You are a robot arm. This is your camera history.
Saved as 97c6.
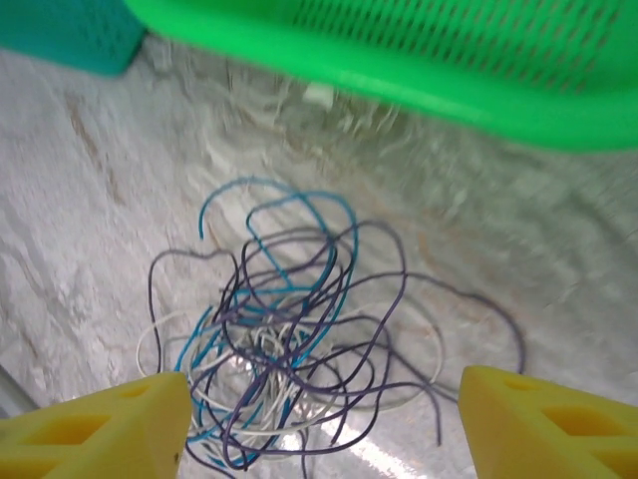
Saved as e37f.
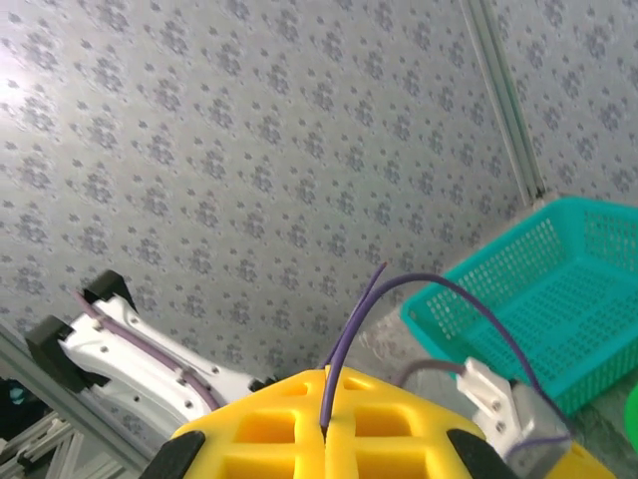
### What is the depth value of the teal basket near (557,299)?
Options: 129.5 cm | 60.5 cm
60.5 cm

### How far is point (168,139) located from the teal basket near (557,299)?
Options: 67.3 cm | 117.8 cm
67.3 cm

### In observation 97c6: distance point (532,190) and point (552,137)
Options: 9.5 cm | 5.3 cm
9.5 cm

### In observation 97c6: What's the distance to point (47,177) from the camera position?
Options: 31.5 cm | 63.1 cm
31.5 cm

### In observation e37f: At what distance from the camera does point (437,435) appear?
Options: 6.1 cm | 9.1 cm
6.1 cm

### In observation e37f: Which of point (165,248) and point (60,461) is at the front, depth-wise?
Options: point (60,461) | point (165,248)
point (165,248)

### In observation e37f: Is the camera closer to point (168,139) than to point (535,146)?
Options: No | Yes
Yes

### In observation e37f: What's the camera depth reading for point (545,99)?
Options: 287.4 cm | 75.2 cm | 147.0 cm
75.2 cm

